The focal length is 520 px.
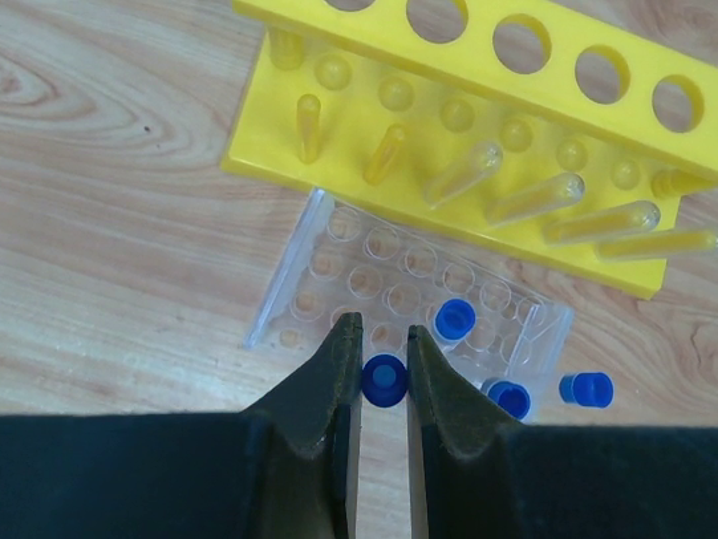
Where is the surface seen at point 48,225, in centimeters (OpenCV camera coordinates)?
(-14.2, -2.0, 24.4)

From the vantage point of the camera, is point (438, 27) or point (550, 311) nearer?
point (550, 311)

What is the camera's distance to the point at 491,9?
0.18 m

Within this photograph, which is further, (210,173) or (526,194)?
(210,173)

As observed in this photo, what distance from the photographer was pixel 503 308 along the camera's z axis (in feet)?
0.87

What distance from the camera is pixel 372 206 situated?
25.2 centimetres

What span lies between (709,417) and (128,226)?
1.063ft

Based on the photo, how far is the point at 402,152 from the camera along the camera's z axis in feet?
0.82

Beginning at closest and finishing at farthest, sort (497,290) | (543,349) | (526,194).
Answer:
(526,194)
(543,349)
(497,290)

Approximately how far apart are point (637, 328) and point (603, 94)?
0.13 m

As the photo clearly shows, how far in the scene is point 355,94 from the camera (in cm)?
24.8

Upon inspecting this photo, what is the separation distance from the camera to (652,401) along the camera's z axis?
10.80 inches

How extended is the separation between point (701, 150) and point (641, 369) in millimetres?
138

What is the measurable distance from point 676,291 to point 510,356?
106mm

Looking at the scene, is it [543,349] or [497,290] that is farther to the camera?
[497,290]

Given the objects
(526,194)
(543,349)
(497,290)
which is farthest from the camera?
(497,290)

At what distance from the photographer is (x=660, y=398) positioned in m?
0.28

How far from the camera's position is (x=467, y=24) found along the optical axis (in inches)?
6.89

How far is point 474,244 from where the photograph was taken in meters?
0.27

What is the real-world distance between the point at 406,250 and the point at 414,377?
162mm

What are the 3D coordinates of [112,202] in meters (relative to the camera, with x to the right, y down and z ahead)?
(-0.115, -0.031, 0.248)

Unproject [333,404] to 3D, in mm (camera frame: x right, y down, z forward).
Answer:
(-4, 23, 88)

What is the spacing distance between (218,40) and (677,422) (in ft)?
1.04
